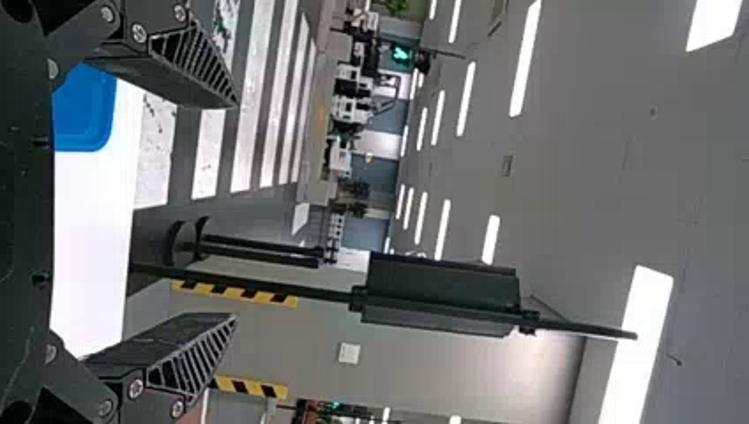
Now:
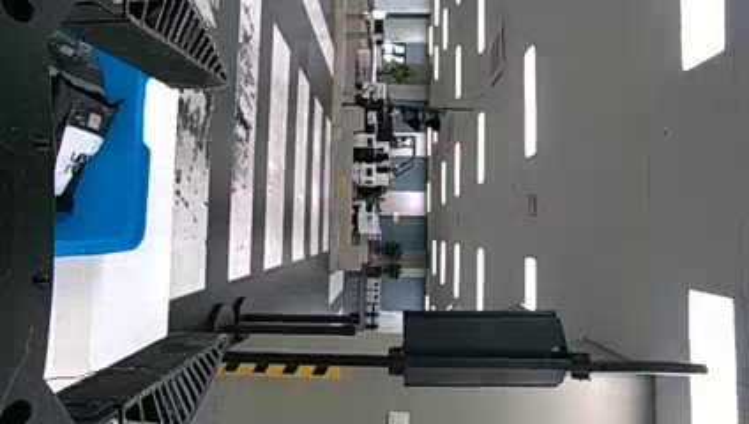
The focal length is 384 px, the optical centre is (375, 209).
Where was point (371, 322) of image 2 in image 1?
[331, 257]
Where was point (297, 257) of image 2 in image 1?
[265, 183]
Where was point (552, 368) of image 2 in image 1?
[501, 321]
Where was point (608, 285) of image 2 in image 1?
[564, 251]
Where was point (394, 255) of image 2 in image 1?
[362, 194]
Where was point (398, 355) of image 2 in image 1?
[359, 294]
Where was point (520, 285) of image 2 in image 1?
[479, 240]
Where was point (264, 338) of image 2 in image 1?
[224, 260]
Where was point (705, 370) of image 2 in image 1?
[635, 337]
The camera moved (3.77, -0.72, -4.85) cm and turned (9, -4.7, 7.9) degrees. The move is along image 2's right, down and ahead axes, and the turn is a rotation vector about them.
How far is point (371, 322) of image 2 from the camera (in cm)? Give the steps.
Same point in image 1: (331, 257)
Lens distortion: small
Without the rotation = (331, 257) rotated by (-9, 4.7, -7.9) degrees = (373, 323)
Parallax in x = 373 − 371 = 2 px, too small to triangulate
Depth ≈ 1011.7 cm
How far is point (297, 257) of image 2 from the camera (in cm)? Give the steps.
Same point in image 1: (265, 183)
Lens distortion: small
Without the rotation = (265, 183) rotated by (-9, 4.7, -7.9) degrees = (300, 256)
Parallax in x = 300 − 297 = 3 px, too small to triangulate
Depth ≈ 412.2 cm
